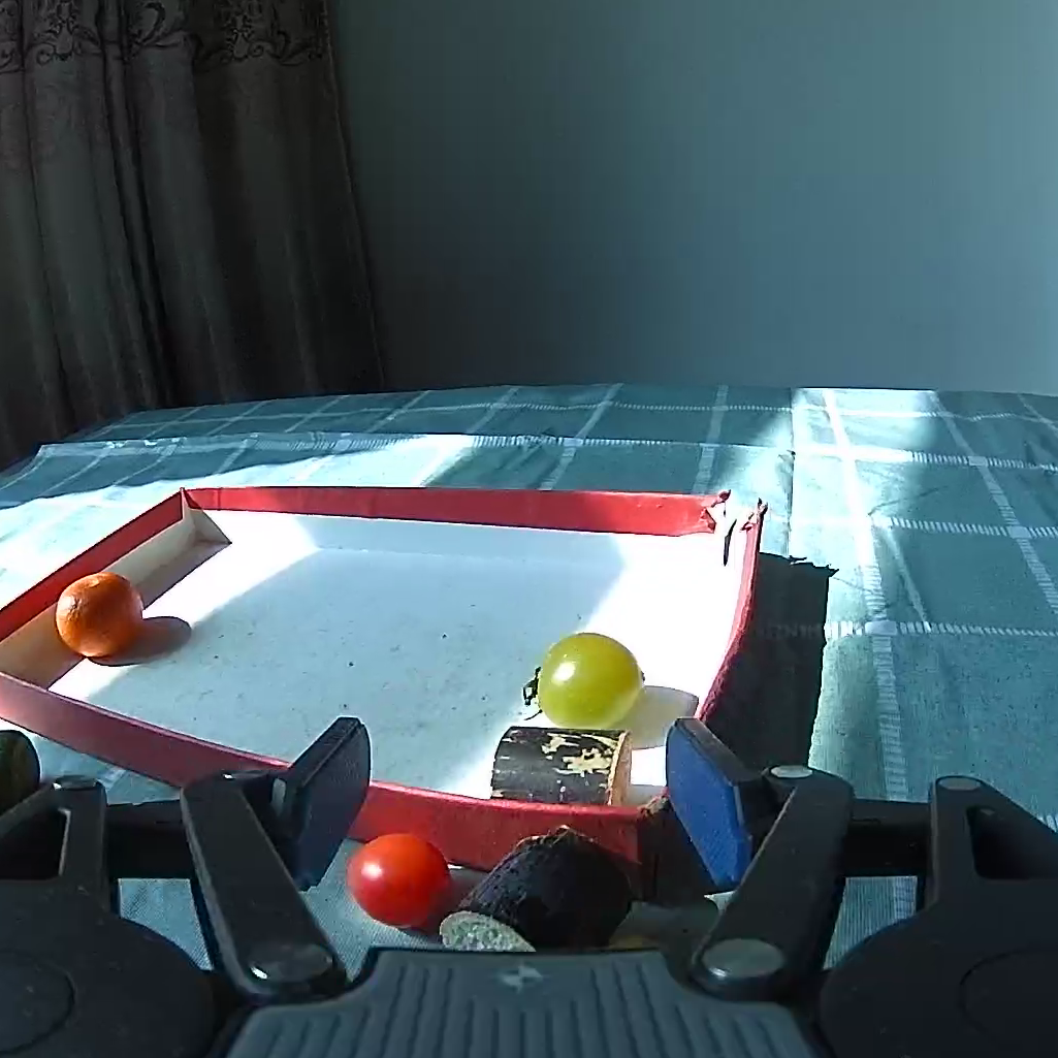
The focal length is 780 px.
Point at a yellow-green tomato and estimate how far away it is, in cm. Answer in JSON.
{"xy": [591, 680], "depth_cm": 23.8}
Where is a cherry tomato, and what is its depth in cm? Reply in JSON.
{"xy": [398, 879], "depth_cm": 18.2}
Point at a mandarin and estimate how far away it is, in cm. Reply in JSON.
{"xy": [99, 613], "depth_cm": 31.5}
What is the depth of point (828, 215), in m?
0.940
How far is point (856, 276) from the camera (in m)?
0.956
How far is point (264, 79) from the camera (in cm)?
110.0
